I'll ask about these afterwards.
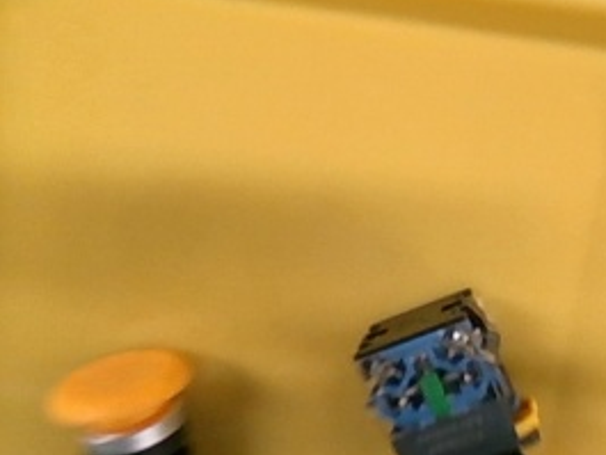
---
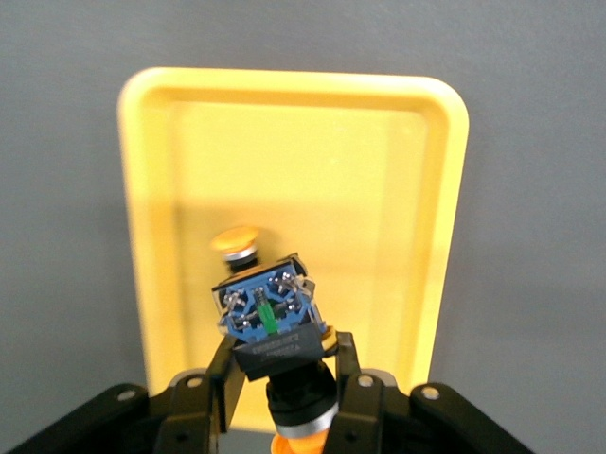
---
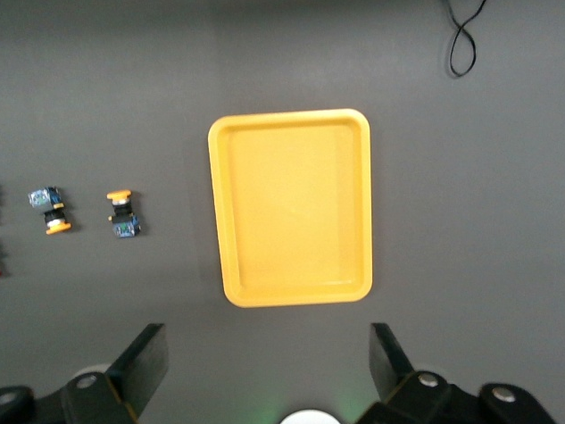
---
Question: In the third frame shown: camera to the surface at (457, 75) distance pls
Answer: 569 millimetres.

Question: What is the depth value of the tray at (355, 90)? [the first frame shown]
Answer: 249 millimetres.

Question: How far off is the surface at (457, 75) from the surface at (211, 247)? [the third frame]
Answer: 518 millimetres.

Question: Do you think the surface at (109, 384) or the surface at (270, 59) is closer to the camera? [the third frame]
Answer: The surface at (109, 384).

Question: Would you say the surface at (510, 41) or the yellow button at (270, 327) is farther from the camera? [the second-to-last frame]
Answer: The surface at (510, 41).

